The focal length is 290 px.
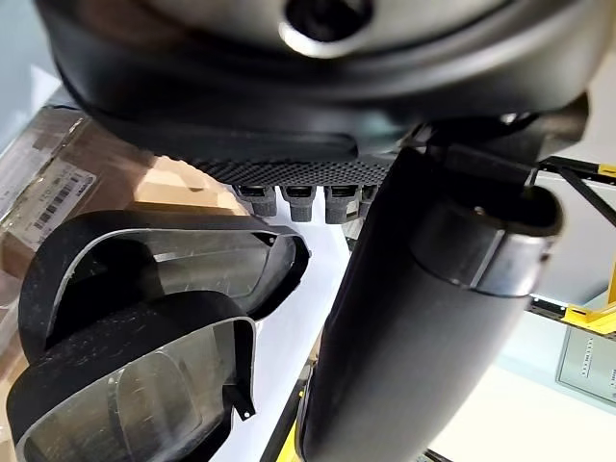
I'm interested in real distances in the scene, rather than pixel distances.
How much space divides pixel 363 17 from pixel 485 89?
2.2 centimetres

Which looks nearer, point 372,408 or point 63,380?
point 372,408

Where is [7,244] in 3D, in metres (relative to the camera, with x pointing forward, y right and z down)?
(0.226, -0.248, 0.000)

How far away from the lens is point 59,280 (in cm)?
16.0

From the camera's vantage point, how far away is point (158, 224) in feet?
0.637

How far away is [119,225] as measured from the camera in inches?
7.00

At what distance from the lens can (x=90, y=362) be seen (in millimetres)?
154

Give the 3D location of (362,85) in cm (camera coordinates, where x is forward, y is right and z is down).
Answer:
(4.6, 0.6, -2.5)

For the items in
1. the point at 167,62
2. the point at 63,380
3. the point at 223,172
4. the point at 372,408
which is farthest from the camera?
the point at 63,380

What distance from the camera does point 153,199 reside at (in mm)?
219

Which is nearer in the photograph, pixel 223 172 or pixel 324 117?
pixel 324 117

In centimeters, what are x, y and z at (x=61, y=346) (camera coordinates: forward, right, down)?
(15.8, -14.2, 5.5)

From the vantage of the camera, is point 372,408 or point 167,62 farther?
point 372,408

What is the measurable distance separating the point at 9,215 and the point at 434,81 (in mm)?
339

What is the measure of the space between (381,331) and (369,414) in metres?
0.023

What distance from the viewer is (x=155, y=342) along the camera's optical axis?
0.167 m

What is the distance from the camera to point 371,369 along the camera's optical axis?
0.202ft

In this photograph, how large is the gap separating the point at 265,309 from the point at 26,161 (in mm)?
273

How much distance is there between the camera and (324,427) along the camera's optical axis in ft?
0.243

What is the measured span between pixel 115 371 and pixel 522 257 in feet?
0.619

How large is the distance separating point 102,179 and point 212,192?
8.0cm

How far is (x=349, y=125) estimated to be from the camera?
0.052 meters

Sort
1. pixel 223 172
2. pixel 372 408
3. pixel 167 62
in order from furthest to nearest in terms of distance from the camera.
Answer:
1. pixel 223 172
2. pixel 372 408
3. pixel 167 62
